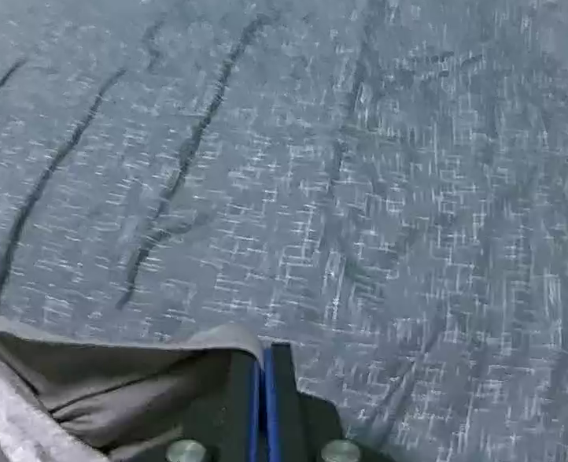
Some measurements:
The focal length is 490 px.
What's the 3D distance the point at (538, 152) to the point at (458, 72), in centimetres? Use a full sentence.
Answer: The actual distance between the point at (538, 152) and the point at (458, 72) is close to 10.1 centimetres.
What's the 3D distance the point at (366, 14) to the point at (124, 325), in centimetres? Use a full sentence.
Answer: The actual distance between the point at (366, 14) and the point at (124, 325) is close to 35.4 centimetres.
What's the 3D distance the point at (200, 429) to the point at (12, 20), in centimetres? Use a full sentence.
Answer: The actual distance between the point at (200, 429) and the point at (12, 20) is close to 62.6 centimetres.
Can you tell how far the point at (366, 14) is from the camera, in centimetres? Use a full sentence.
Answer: Looking through the camera, the point at (366, 14) is about 43.1 centimetres away.
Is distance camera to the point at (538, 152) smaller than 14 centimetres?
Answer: Nope.
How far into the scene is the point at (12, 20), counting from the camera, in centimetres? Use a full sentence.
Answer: The camera is separated from the point at (12, 20) by 51.5 centimetres.
